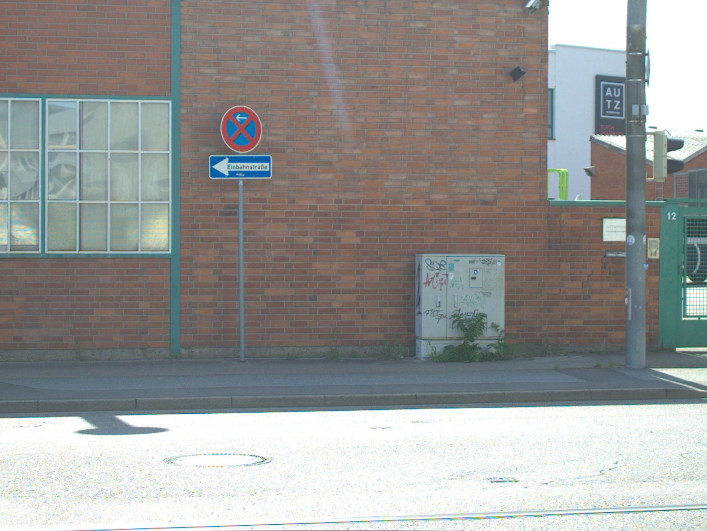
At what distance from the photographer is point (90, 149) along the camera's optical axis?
759 inches

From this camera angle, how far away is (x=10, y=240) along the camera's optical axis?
62.7 ft

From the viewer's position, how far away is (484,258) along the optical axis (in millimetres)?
19795

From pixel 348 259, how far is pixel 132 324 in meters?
2.94

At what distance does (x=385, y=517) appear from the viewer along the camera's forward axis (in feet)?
28.2

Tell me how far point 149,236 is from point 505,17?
5543 mm

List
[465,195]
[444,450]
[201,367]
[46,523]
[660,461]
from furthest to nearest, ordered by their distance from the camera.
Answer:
[465,195] > [201,367] > [444,450] > [660,461] > [46,523]

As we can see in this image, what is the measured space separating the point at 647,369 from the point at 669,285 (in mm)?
2129

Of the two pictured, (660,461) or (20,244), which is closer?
(660,461)

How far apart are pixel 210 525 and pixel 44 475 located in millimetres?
2463

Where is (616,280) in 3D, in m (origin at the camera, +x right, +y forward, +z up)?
(3.56, 20.60, -0.20)

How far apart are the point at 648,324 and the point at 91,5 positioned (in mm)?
8092

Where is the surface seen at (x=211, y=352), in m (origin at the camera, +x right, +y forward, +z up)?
(-1.84, 19.60, -1.12)

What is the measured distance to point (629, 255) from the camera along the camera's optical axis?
20.6 m

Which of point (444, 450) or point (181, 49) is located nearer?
point (444, 450)

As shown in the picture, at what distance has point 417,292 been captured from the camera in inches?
791

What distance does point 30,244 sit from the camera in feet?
62.7

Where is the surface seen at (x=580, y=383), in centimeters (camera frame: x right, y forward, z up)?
(264, 1766, -136)

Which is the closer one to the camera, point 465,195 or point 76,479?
point 76,479

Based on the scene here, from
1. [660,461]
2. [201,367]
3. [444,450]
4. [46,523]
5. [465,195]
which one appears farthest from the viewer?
[465,195]

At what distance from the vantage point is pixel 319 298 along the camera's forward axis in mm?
19818

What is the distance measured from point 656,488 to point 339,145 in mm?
10630

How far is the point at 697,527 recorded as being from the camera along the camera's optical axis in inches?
322
